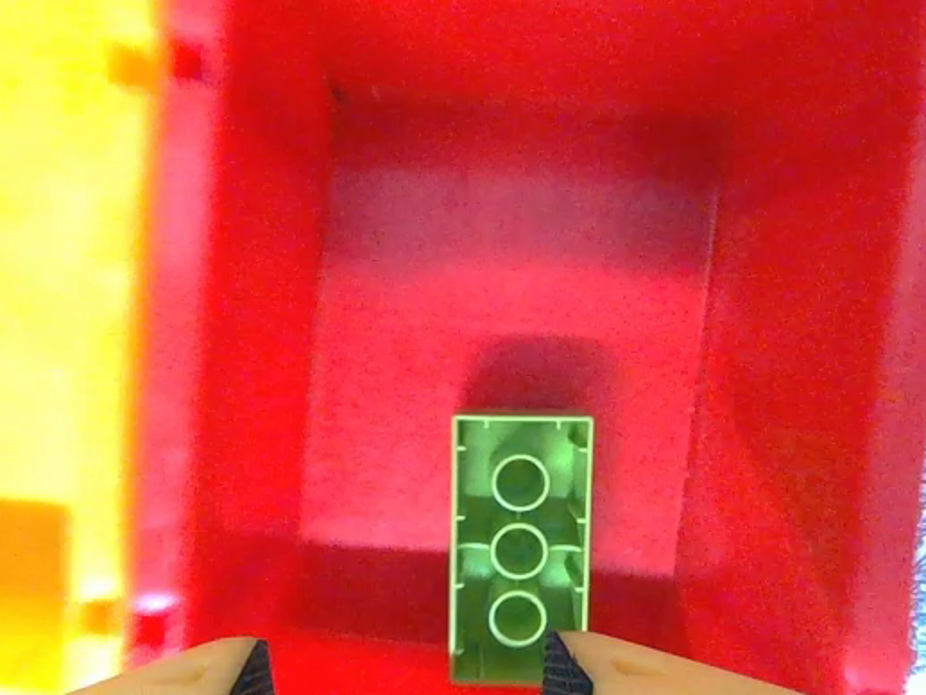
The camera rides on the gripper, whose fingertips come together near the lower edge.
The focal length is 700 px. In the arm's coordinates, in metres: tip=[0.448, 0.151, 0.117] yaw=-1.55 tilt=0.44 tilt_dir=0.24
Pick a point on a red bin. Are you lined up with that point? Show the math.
Red bin: pixel (224, 330)
Spot straight below the gripper: (439, 532)
Error right in the image ≈ -0.033 m
Error up in the image ≈ 0.048 m
Image right, in the arm's axes = (cos(yaw), sin(yaw)) = (cos(-1.55), sin(-1.55)) = (0.021, -1.000)
Image up, in the arm's axes = (-sin(yaw), cos(yaw)) = (1.000, 0.021)
Move = error right * image right + error up * image up = -0.033 * (0.021, -1.000) + 0.048 * (1.000, 0.021) = (0.047, 0.034) m
Goal = tip + move = (0.448, 0.151) + (0.047, 0.034) = (0.495, 0.185) m
Length of the move = sqrt(0.047^2 + 0.034^2) = 0.058 m
Lined up (within 0.02 m)? 0.058 >= 0.02, so no
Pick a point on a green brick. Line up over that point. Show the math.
Green brick: pixel (522, 549)
Spot straight below the gripper: (439, 532)
Error right in the image ≈ 0.020 m
Error up in the image ≈ 0.001 m
Image right, in the arm's axes = (cos(yaw), sin(yaw)) = (cos(-1.55), sin(-1.55)) = (0.021, -1.000)
Image up, in the arm's axes = (-sin(yaw), cos(yaw)) = (1.000, 0.021)
Move = error right * image right + error up * image up = 0.020 * (0.021, -1.000) + 0.001 * (1.000, 0.021) = (0.001, -0.020) m
Goal = tip + move = (0.448, 0.151) + (0.001, -0.020) = (0.449, 0.131) m
Length of the move = sqrt(0.001^2 + (-0.020)^2) = 0.02002 m
Lined up already (within 0.02 m)? 0.02002 >= 0.02, so no
